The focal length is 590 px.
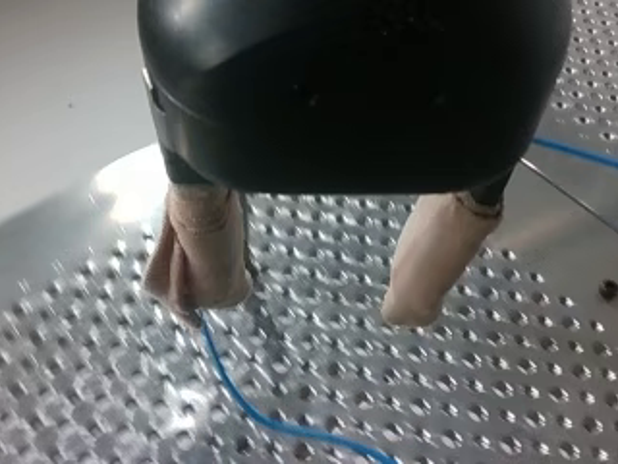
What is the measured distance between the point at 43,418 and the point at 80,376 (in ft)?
0.083

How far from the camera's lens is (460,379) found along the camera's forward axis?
0.995 feet

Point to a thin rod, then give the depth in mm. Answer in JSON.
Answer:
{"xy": [586, 207], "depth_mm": 384}

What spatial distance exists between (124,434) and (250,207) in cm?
15.2

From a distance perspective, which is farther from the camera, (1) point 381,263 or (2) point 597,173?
(2) point 597,173

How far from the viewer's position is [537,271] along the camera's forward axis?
1.145ft

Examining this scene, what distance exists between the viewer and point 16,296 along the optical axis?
314mm

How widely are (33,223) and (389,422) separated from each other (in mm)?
233

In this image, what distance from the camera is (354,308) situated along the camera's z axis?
325 mm

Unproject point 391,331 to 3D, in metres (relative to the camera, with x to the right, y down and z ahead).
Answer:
(0.045, 0.054, 0.320)

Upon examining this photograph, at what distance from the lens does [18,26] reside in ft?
1.514

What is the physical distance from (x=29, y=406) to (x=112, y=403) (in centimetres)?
3.9

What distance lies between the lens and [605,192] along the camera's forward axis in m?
0.391

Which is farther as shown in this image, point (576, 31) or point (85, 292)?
point (576, 31)

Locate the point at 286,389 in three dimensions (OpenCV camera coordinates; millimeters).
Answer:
(-11, 79, 293)

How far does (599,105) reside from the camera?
446 mm

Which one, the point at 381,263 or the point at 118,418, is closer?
the point at 118,418

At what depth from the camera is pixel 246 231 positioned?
352 millimetres
